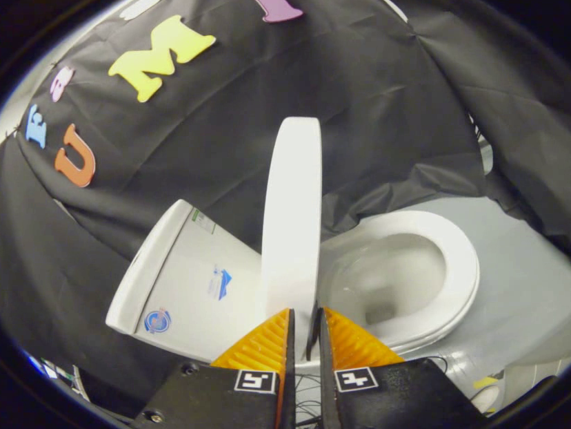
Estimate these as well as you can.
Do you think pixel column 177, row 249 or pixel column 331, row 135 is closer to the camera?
pixel column 177, row 249
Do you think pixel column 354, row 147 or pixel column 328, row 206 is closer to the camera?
pixel column 354, row 147
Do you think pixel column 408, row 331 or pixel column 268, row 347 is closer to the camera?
pixel column 268, row 347
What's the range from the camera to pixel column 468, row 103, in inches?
20.5
